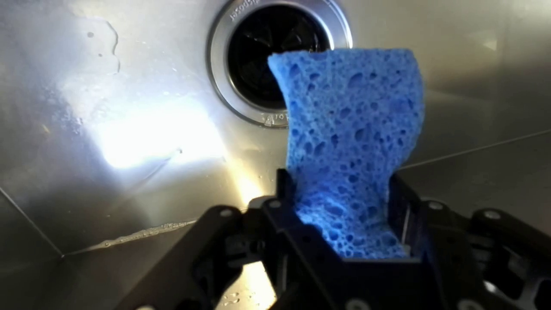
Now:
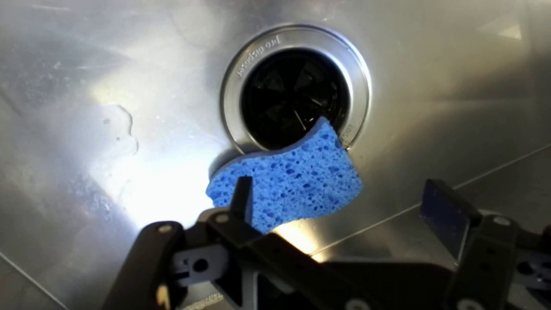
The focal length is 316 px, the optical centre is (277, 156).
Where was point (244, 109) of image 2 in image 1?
[230, 56]
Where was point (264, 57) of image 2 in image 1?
[258, 6]
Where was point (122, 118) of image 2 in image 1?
[107, 34]
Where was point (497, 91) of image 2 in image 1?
[462, 91]
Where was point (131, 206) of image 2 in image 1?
[102, 125]
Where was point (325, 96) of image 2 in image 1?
hidden
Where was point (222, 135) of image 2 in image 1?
[204, 74]
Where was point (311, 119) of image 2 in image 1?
hidden
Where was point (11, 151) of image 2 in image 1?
out of view
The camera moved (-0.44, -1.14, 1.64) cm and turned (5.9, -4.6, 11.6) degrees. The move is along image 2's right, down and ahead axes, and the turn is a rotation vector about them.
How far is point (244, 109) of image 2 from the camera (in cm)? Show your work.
Same point in image 1: (230, 56)
Lens distortion: small
Corrected for the turn = (230, 56) rotated by (-5.9, 4.6, -11.6) degrees = (241, 100)
Disparity in y = 100 − 109 = -9 px, too small to triangulate
Estimated depth ≈ 25.5 cm
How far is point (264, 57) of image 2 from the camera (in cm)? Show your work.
Same point in image 1: (258, 6)
Lens distortion: small
Corrected for the turn = (258, 6) rotated by (-5.9, 4.6, -11.6) degrees = (258, 49)
Disparity in y = 49 − 57 = -8 px, too small to triangulate
Estimated depth ≈ 23.5 cm
